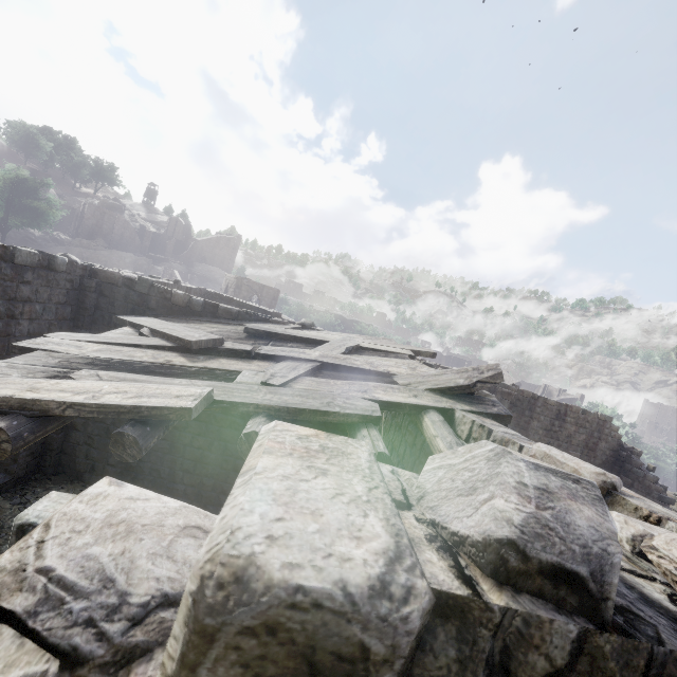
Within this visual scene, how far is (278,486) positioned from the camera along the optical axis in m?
0.86

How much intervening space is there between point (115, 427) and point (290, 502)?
11880 mm

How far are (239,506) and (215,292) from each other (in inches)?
808

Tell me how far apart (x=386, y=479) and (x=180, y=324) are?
9214 millimetres

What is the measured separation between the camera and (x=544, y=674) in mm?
763

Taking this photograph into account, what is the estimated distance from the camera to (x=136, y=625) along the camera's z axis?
0.74 metres

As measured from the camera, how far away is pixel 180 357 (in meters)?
6.24

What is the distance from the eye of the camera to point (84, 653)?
28.1 inches

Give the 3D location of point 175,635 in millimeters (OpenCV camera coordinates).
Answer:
(-292, 530, 605)

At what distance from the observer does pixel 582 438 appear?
22062 millimetres

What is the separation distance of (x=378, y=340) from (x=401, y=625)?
968 centimetres

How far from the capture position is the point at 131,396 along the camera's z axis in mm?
4051

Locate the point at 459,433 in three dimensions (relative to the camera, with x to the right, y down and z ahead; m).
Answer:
(1.79, 1.40, 5.00)

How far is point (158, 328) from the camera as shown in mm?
7445

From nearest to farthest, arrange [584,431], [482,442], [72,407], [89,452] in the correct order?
[482,442] < [72,407] < [89,452] < [584,431]

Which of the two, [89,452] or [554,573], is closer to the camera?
[554,573]

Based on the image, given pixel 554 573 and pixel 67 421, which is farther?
pixel 67 421

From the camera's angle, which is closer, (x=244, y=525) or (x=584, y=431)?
(x=244, y=525)

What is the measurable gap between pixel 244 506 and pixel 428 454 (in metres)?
5.52

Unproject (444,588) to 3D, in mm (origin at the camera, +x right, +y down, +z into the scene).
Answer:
(228, 536, 726)

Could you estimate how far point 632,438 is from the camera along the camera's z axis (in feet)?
195

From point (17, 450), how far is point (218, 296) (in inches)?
656

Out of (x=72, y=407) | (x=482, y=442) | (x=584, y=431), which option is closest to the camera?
(x=482, y=442)
